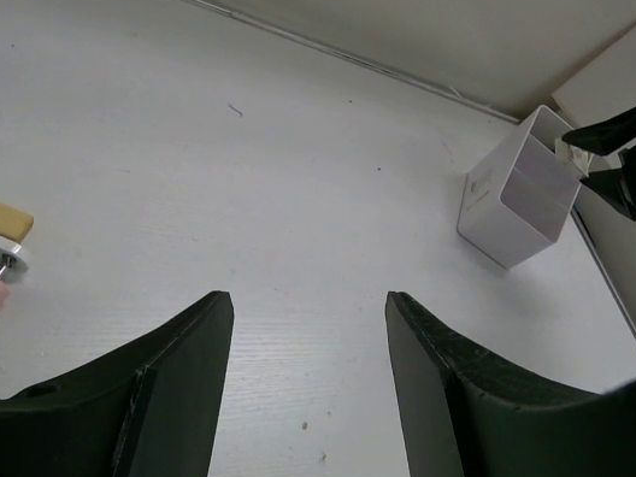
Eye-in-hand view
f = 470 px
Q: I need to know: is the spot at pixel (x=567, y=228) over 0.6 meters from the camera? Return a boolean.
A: true
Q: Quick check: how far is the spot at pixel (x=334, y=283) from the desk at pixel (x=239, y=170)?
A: 0.142 meters
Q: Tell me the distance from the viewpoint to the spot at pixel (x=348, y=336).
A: 0.419 meters
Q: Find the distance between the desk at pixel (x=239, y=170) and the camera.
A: 0.459 meters
